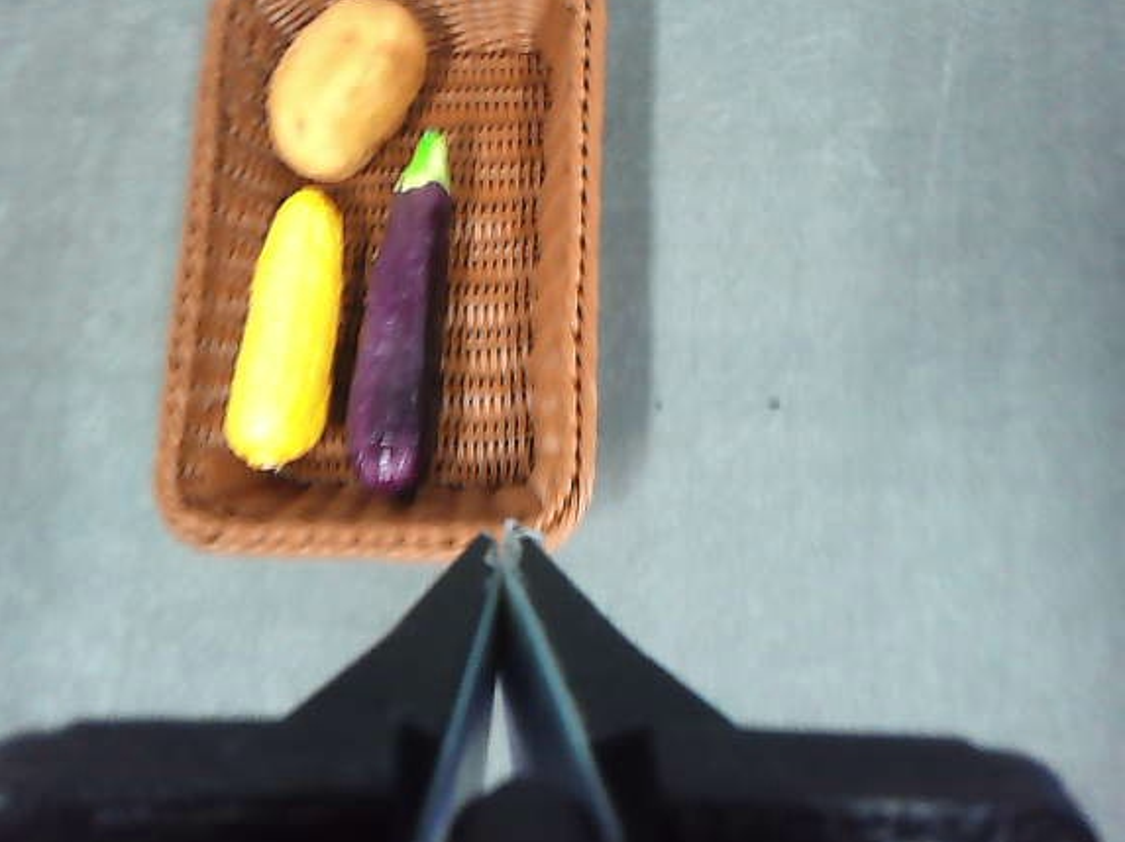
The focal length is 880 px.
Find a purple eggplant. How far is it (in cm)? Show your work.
Location: (395, 326)
Edges: (380, 489), (431, 129)
Size in pixels = sqrt((431 - 380)**2 + (489 - 129)**2) = 364 px
Physical size ~ 16.9 cm
Distance from the camera = focal length * physical size / size in pixels = 880 * 16.9 / 364 = 40.9 cm
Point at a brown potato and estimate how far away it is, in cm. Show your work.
Location: (344, 85)
Edges: (279, 155), (413, 12)
Size in pixels = sqrt((413 - 279)**2 + (155 - 12)**2) = 196 px
Physical size ~ 9.2 cm
Distance from the camera = focal length * physical size / size in pixels = 880 * 9.2 / 196 = 41.3 cm
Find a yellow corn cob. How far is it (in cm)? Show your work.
Location: (285, 326)
Edges: (266, 470), (317, 188)
Size in pixels = sqrt((317 - 266)**2 + (470 - 188)**2) = 287 px
Physical size ~ 13.7 cm
Distance from the camera = focal length * physical size / size in pixels = 880 * 13.7 / 287 = 42.0 cm
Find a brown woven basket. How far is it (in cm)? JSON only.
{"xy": [546, 209], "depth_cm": 41.8}
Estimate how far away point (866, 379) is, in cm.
40.4
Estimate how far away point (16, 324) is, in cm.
48.7
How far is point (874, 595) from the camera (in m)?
0.386
